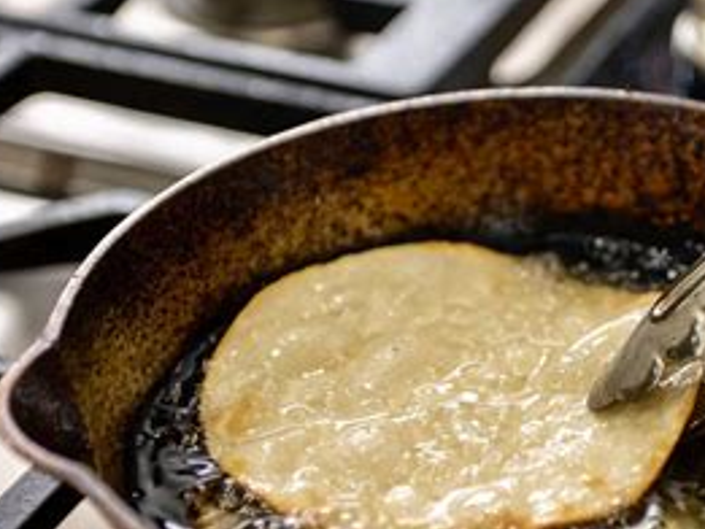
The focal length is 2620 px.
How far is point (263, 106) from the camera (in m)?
0.902
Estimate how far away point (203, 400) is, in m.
0.757
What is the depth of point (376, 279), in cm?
80.3
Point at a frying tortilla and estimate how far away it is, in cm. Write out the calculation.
Pixel: (433, 400)
Endpoints: (206, 390), (692, 406)
Size in pixels = √((692 - 206)² + (406 - 390)²) = 486 px
Actual size ≈ 14.0 cm
Distance from the camera = focal length × actual size / size in pixels = 2620 × 14.0 / 486 = 75.5 cm
